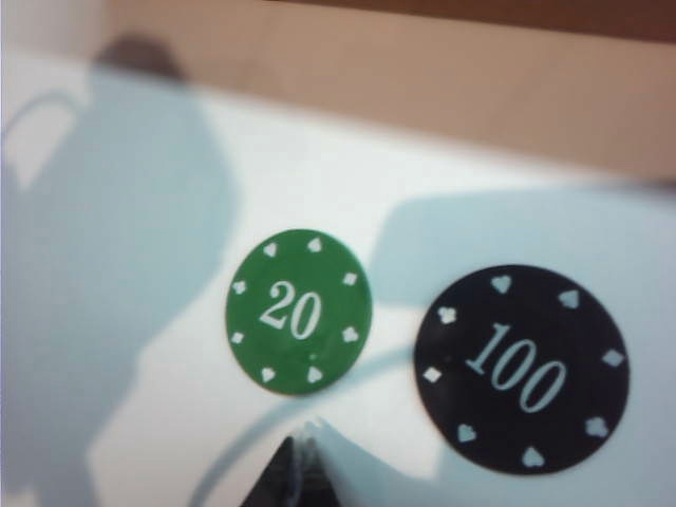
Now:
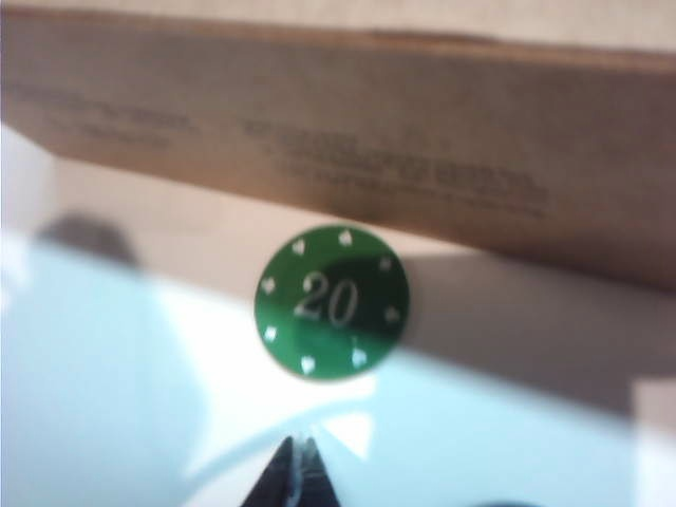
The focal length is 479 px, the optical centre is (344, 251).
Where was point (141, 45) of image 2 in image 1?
out of view
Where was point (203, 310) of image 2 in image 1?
[247, 117]
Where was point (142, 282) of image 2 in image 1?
[190, 96]
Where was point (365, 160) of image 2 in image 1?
out of view
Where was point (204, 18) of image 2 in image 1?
out of view
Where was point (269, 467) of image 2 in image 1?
on the gripper
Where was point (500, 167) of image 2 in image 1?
out of view
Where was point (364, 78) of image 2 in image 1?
out of view
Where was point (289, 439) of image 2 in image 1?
on the gripper
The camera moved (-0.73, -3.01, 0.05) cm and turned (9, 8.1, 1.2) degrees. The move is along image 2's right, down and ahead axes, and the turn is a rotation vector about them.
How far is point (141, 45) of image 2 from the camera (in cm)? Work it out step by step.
In image 1: out of view, so can't triangulate
Depth ≈ 7.3 cm
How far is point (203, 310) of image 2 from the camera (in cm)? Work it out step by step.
In image 1: (247, 117)
Lens distortion: small
Without the rotation = (247, 117) rotated by (-9, -8.1, -1.2) degrees = (176, 195)
Shift in y = 195 − 310 = -115 px
Pixels from centre = 195 − 251 = -56 px
Depth = (focal length × move down − pixels from centre × move ahead) / shift = (479 × (-3.01) − (-56) × 0.05) / (-115) = (-1441.79 − (-2.8)) / (-115) = -1438.99 / (-115) = 12.5 cm
